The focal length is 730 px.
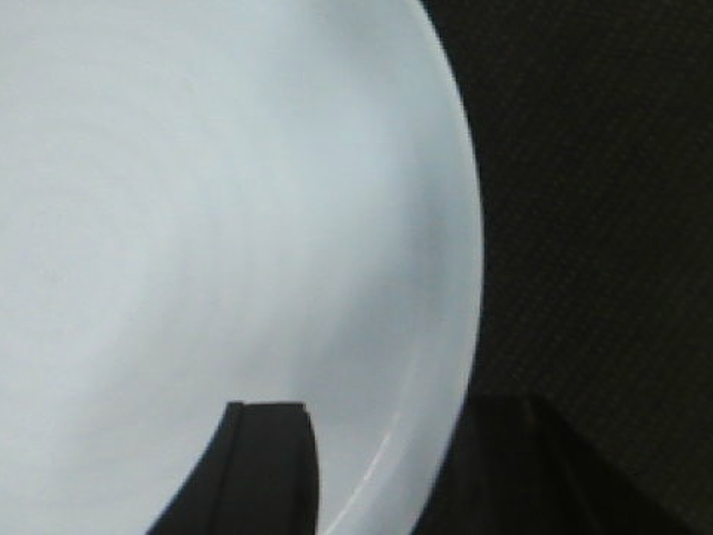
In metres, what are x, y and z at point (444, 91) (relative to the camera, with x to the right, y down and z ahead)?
(0.016, -0.032, 0.131)

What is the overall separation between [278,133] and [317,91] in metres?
0.011

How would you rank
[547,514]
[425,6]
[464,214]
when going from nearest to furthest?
1. [547,514]
2. [464,214]
3. [425,6]

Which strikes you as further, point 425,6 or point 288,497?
point 425,6

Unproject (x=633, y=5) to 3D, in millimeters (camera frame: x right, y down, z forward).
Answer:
(56, -53, 148)

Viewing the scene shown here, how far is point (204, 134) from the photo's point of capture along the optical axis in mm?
151

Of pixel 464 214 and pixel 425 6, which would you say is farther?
pixel 425 6

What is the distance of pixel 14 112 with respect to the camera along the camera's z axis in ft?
0.519

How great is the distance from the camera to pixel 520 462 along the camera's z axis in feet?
0.288

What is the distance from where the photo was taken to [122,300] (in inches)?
6.06

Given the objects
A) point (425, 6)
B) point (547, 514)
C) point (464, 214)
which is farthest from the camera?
point (425, 6)

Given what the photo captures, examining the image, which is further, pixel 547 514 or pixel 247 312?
pixel 247 312

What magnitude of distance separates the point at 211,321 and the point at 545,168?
7.5 cm

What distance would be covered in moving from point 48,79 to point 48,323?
5.1 cm

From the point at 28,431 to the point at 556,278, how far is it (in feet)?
0.372

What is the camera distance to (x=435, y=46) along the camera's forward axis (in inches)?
5.12

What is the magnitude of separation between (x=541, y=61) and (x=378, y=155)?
41 mm

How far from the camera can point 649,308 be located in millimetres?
146

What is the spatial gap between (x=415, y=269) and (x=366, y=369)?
2.2cm

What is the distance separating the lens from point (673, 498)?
144mm

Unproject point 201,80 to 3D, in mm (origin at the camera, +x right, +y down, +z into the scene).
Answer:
(-32, -38, 151)

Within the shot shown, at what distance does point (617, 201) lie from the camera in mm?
147

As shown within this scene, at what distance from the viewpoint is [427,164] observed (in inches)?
5.38
